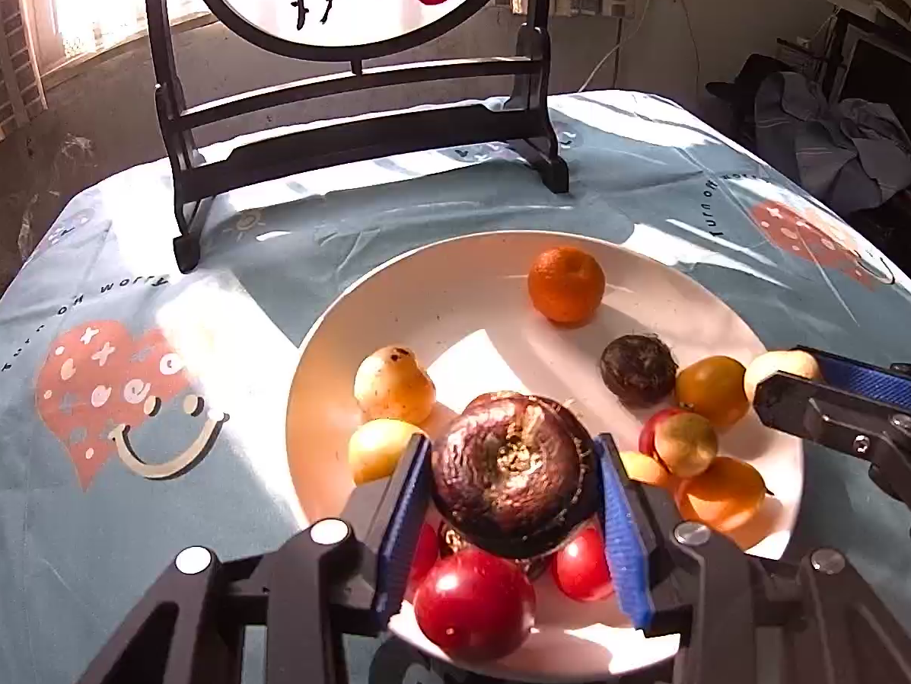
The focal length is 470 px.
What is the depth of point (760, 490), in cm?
17.4
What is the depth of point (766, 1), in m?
0.991
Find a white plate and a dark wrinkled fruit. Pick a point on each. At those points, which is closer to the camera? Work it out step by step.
White plate: pixel (452, 300), depth ≈ 28.4 cm
Dark wrinkled fruit: pixel (638, 369), depth ≈ 23.4 cm
Depths: 23.4 < 28.4
Answer: dark wrinkled fruit
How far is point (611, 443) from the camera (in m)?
0.113
